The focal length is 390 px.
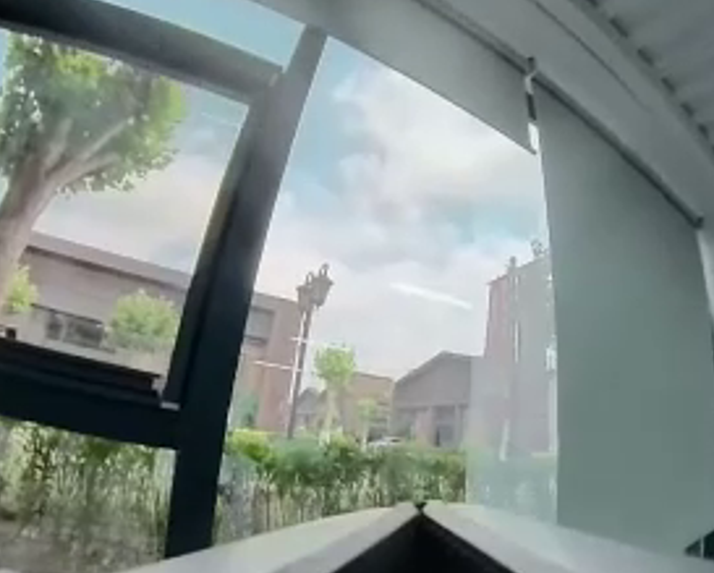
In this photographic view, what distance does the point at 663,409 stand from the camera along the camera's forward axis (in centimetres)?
124.9

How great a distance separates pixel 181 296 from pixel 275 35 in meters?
0.77

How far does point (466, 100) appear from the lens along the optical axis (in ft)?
3.85

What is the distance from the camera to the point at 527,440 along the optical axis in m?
0.94

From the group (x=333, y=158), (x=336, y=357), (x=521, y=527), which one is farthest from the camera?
(x=333, y=158)

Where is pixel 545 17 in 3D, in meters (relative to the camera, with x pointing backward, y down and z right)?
(-1.275, -1.075, 0.703)

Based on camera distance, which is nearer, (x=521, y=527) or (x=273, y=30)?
(x=521, y=527)

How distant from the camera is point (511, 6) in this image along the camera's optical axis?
1250 millimetres

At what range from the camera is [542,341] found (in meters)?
1.05

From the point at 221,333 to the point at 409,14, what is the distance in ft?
3.88

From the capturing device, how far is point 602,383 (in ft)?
3.59

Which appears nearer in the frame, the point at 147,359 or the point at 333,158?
the point at 147,359

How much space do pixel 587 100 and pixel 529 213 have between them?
85.6cm

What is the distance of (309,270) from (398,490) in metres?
0.51

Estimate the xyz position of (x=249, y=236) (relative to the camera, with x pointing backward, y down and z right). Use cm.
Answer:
(-78.2, -9.9, -21.4)

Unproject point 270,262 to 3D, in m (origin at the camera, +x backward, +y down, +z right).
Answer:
(-0.807, -0.049, -0.177)

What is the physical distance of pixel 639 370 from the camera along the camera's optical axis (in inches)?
48.11

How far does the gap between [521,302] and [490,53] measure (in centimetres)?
98.7

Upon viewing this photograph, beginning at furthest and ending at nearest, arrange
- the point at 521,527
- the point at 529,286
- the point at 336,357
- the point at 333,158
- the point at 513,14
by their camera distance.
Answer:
the point at 513,14
the point at 529,286
the point at 333,158
the point at 336,357
the point at 521,527

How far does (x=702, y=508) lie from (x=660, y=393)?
0.72m

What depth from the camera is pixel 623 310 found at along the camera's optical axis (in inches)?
50.15

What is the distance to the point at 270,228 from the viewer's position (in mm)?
826

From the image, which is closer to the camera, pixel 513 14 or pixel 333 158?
pixel 333 158
